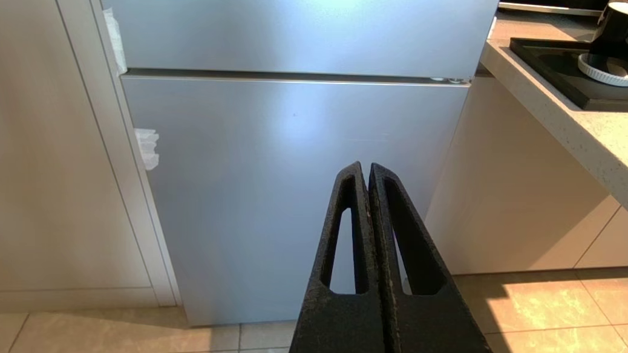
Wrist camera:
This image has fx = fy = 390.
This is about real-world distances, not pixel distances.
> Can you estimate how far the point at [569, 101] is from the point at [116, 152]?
Looks like 34.1 in.
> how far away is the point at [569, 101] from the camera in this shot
I'd say 23.6 in.
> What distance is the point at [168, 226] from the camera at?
Estimated at 34.7 in.
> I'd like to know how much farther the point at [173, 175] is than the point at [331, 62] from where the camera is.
Roughly 4.2 in farther from the camera.
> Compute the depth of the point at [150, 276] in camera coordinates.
About 43.0 in from the camera.
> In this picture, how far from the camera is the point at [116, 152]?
Around 33.3 in.
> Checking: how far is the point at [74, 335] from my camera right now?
The depth is 43.0 in.
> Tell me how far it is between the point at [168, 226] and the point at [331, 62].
It comes to 20.1 in.
